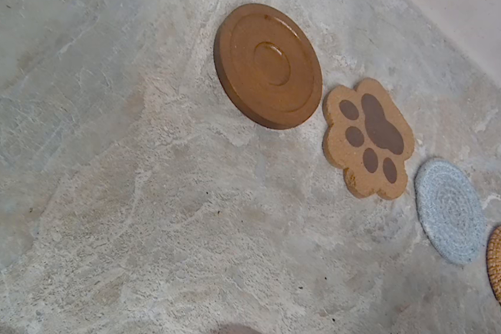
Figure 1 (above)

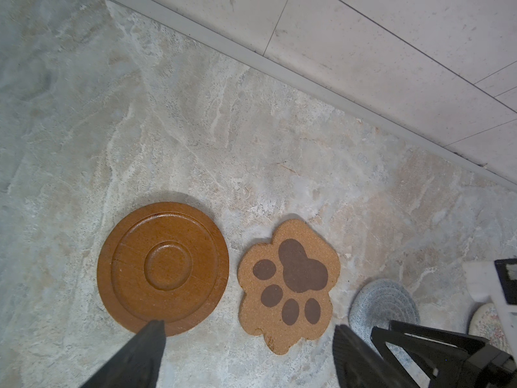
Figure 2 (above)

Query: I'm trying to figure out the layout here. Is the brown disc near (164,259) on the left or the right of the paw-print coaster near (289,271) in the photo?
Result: Left
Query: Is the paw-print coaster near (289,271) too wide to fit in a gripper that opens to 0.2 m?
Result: No
